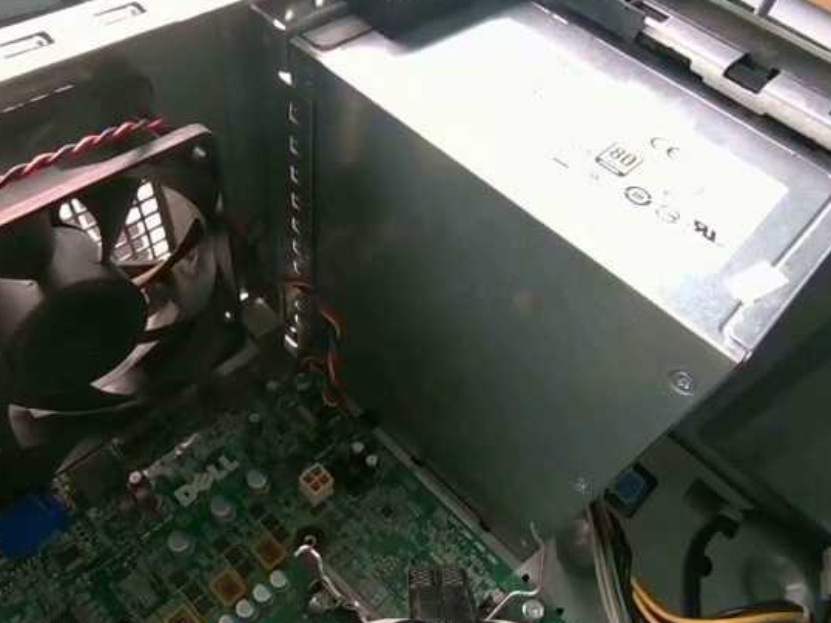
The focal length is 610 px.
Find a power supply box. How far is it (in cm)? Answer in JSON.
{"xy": [549, 239], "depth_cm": 13.8}
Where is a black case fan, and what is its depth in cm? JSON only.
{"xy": [57, 332], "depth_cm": 15.0}
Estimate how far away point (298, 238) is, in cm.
22.5
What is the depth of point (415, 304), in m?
0.196
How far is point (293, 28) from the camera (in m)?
0.165
